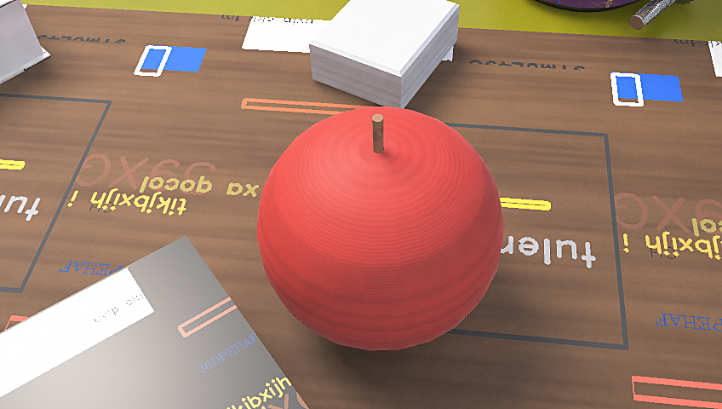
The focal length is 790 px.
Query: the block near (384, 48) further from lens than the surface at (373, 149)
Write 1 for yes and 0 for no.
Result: 1
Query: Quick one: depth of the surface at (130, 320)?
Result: 0.192 metres
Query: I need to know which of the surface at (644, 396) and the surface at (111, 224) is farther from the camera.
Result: The surface at (111, 224)
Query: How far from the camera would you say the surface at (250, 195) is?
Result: 0.252 metres
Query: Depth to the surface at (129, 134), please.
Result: 0.271 metres
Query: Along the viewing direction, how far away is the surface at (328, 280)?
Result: 0.179 metres
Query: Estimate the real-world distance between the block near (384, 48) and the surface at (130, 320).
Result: 0.127 metres
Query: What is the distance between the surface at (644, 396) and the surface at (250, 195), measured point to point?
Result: 0.129 metres
